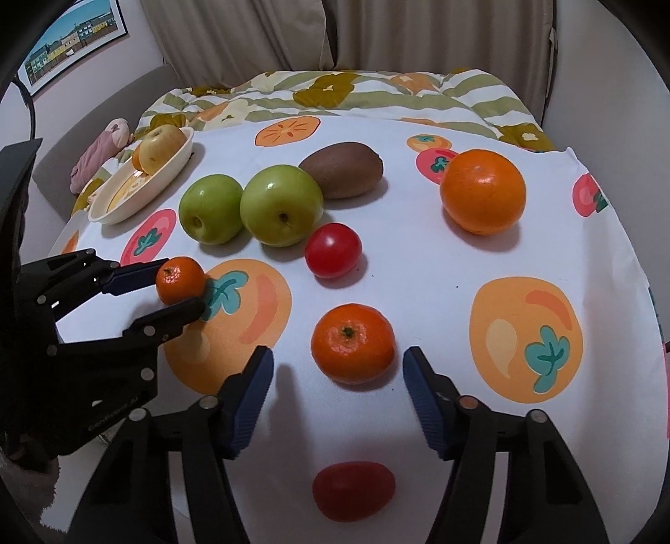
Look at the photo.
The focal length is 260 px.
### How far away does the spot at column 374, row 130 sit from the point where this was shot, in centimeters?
around 24.6 cm

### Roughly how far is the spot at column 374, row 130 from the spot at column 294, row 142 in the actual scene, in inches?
around 3.6 in

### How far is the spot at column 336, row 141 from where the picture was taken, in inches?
around 9.5 in

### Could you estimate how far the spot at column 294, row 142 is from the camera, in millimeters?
around 252 mm

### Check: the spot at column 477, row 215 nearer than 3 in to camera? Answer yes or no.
no

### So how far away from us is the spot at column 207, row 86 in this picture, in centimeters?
around 109.3 cm

